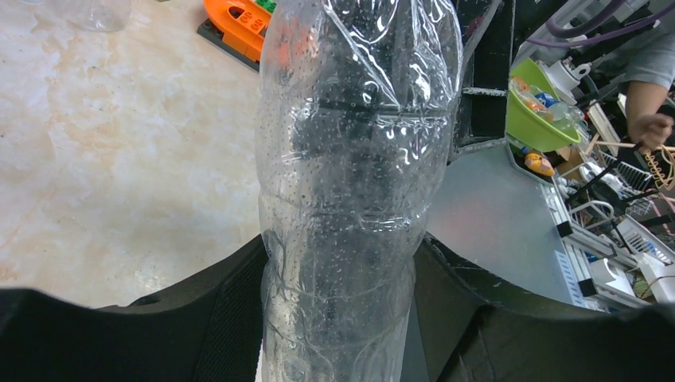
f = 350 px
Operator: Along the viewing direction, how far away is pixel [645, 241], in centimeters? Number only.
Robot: 216.9
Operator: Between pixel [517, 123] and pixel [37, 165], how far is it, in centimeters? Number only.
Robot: 83.8
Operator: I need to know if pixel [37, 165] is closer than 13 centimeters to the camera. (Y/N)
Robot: N.
